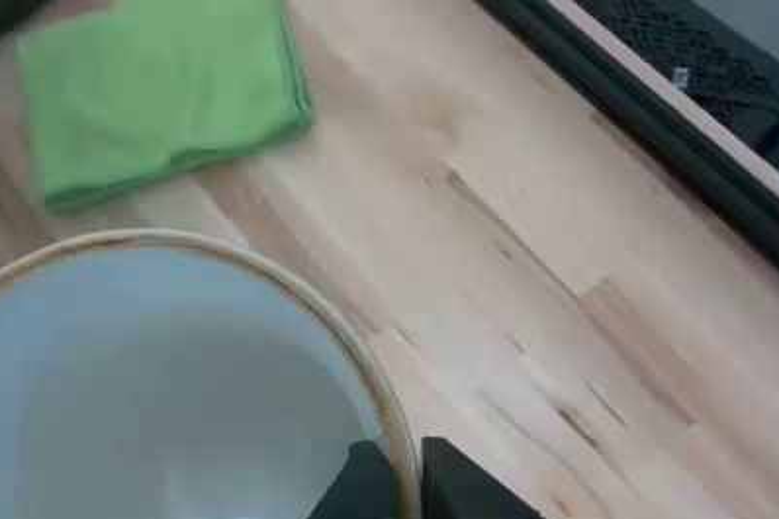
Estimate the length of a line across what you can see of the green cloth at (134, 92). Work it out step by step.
Actual size ≈ 19.3 cm
Edges: (27, 129), (293, 40)
Size in pixels = √((293 − 27)² + (129 − 40)²) = 280 px
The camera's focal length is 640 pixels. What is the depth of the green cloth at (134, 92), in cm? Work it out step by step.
Distance from the camera = focal length × actual size ÷ size in pixels = 640 × 19.3 ÷ 280 = 44.1 cm
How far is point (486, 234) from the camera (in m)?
0.389
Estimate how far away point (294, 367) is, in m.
0.128
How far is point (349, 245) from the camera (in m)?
0.400
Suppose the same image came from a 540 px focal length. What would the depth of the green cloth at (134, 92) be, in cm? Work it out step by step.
Distance from the camera = focal length × actual size ÷ size in pixels = 540 × 19.3 ÷ 280 = 37.2 cm
